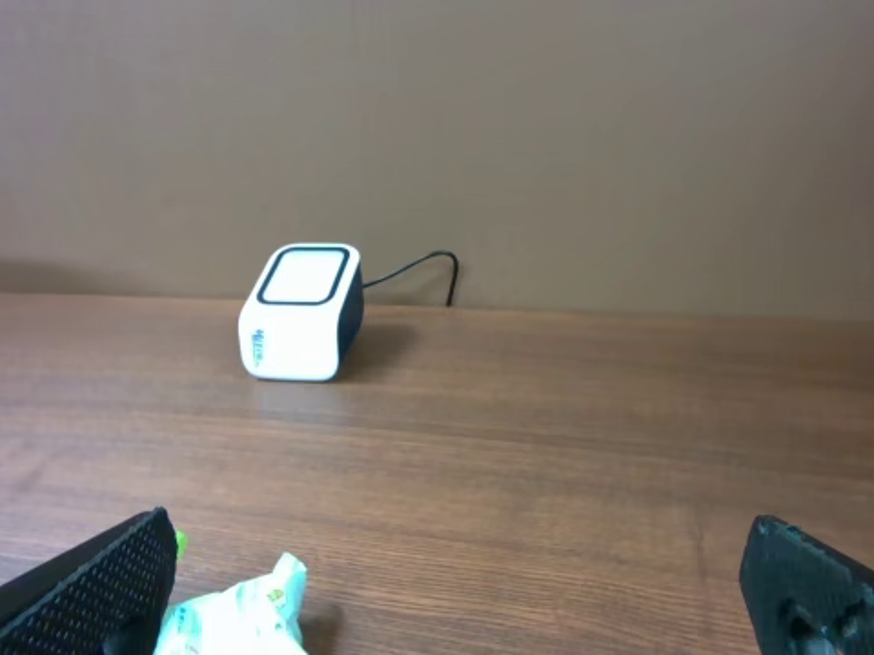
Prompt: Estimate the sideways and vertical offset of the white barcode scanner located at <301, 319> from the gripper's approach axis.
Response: left 134 mm / down 128 mm

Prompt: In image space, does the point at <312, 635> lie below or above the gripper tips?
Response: below

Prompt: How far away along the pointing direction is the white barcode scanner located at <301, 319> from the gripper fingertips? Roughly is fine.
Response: 377 mm

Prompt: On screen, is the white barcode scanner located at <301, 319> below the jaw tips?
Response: no

